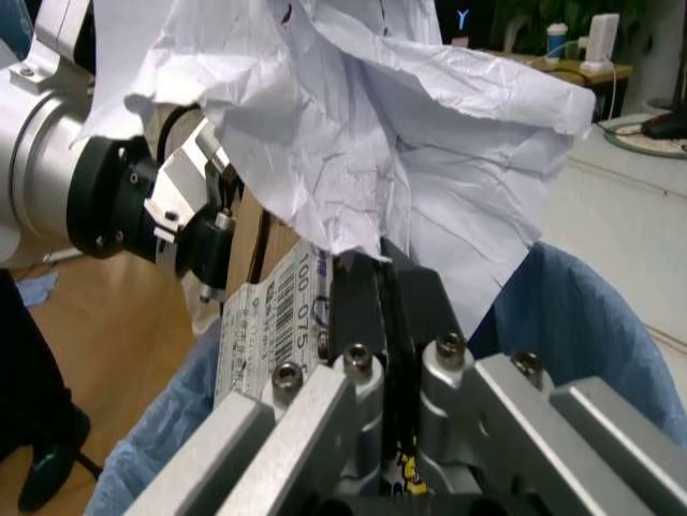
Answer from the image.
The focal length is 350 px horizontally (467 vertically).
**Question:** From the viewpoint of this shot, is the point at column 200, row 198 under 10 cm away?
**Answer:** No

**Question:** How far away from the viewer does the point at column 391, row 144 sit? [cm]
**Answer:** The depth is 13.2 cm.

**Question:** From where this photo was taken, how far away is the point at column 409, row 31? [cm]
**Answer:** It's roughly 14.8 cm from the lens.

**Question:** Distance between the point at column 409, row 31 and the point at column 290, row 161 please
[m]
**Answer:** ~0.077 m

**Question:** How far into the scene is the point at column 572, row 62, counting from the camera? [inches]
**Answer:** I'd estimate 63.3 in.

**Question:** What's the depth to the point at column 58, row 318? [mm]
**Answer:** Estimated at 1881 mm.

